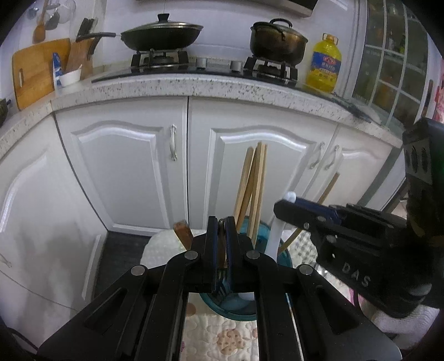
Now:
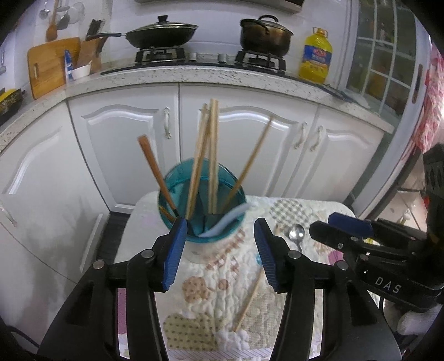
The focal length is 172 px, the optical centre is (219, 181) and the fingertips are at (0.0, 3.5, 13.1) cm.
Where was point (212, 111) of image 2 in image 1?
[260, 153]
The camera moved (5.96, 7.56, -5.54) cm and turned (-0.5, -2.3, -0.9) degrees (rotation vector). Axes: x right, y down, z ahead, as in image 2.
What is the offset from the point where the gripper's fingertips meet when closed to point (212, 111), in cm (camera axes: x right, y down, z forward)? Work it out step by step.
Same point in image 1: (260, 153)
Lens distortion: small
With the camera's turn undone = (260, 153) rotated by (0.5, 2.3, 0.9) degrees = (268, 152)
Disparity in x = 268 - 212 = 56 px
Pixels from centre = 268 - 219 = 49 px
Depth = (focal length × move right - pixels from centre × move ahead) / disparity = (172 × 5.96 - 49 × (-5.54)) / 56 = (1025.12 - (-271.46)) / 56 = 1296.58 / 56 = 23.2 cm
Right of the camera ≈ -1.0 cm
Down from the camera ≈ -10.1 cm
Offset = (right, down, depth) - fingertips = (-1.0, -10.1, 23.2) - (0.0, 3.5, 13.1) = (-1.0, -13.6, 10.1) cm
Between the fingers? no
